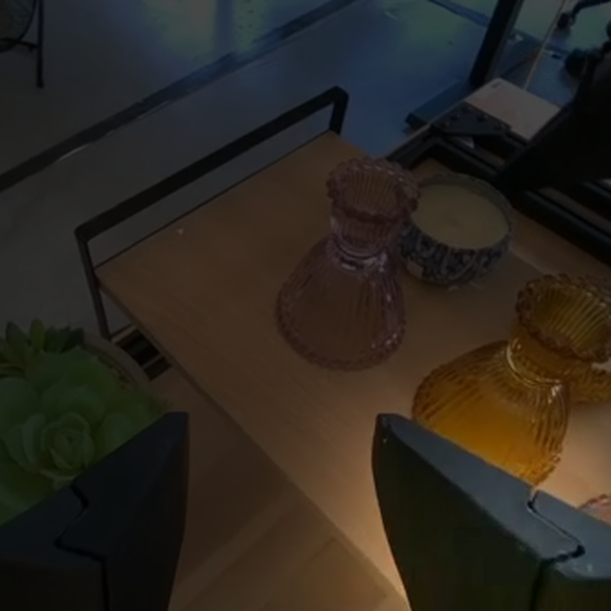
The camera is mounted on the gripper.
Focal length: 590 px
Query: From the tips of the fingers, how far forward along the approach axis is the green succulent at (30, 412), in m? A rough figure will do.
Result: about 0.15 metres
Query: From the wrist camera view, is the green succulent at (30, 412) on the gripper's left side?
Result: yes
